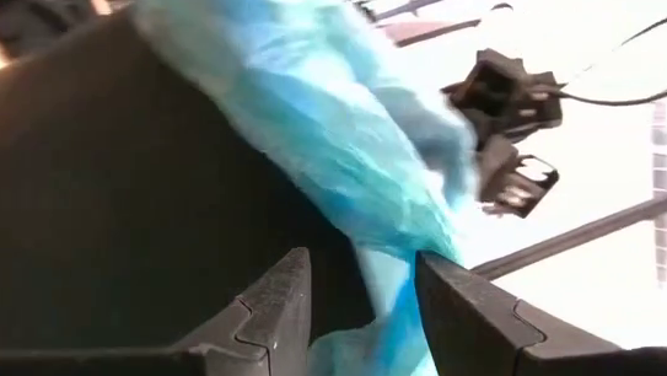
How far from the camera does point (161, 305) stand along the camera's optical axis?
5.33 inches

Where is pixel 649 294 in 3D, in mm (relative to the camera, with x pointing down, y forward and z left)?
(551, 2038, -1635)

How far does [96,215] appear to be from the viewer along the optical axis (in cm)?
13.4

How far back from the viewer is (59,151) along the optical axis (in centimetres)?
13.3

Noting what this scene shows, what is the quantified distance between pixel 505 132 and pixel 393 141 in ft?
0.921

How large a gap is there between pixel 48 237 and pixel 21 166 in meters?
0.026

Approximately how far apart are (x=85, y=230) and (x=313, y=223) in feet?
0.256

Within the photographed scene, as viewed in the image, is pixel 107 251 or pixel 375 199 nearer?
pixel 375 199

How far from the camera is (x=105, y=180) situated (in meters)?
0.134

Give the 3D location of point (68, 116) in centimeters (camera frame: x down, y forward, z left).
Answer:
(-2.4, 13.4, 9.0)

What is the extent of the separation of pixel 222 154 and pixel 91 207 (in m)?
0.048

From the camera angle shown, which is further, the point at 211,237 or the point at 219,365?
the point at 211,237

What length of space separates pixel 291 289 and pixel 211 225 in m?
0.069

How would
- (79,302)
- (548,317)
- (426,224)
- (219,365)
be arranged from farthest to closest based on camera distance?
(79,302) → (426,224) → (548,317) → (219,365)

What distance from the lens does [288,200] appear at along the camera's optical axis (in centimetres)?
14.0

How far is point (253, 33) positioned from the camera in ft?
0.385

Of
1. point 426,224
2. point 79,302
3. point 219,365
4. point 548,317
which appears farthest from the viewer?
point 79,302

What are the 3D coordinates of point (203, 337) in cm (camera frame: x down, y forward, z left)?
(2.3, 6.0, 2.0)

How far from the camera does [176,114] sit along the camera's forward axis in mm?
137

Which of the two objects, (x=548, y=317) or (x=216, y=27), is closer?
(x=548, y=317)

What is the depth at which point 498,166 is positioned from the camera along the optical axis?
32.6cm

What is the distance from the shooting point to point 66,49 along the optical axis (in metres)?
0.136
